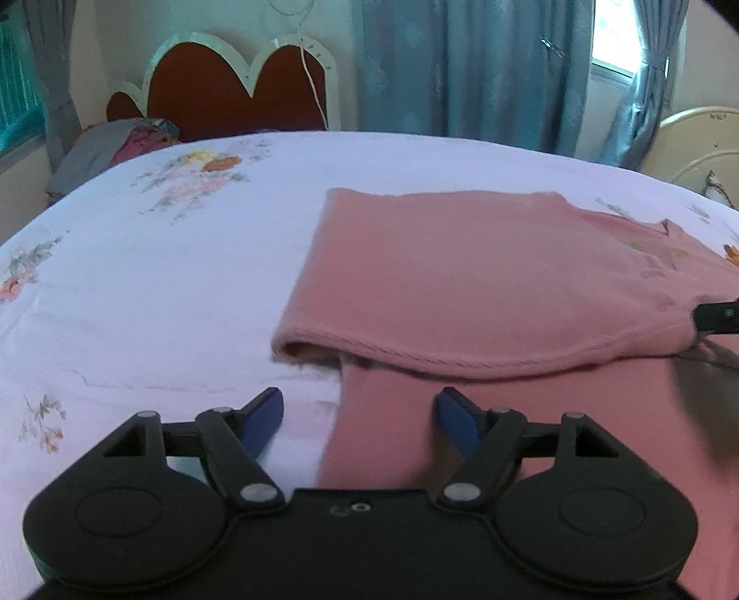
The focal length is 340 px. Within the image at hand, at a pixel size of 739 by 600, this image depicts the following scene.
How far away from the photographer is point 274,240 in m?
0.256

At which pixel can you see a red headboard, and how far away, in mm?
(231, 88), 1147 mm

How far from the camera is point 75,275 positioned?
23.3 cm

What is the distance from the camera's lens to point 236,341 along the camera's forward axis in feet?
0.591

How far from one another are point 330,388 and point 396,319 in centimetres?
4.8

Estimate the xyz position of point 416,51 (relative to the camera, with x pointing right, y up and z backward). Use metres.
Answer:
(0.188, 0.909, -0.919)

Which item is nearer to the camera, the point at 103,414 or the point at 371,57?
the point at 103,414

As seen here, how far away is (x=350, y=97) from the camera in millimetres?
1152

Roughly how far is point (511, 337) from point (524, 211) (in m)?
0.176

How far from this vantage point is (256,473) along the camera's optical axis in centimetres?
6.7

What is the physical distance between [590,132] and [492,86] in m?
0.457

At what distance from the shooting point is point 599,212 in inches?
11.17

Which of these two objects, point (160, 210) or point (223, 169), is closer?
point (160, 210)

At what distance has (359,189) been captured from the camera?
31.7 cm

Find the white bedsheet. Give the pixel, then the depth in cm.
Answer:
[139,300], 20.7 cm

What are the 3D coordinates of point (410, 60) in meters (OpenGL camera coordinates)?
(0.169, 0.884, -0.950)

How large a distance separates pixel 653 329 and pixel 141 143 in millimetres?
1568

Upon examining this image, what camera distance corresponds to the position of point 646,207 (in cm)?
31.9
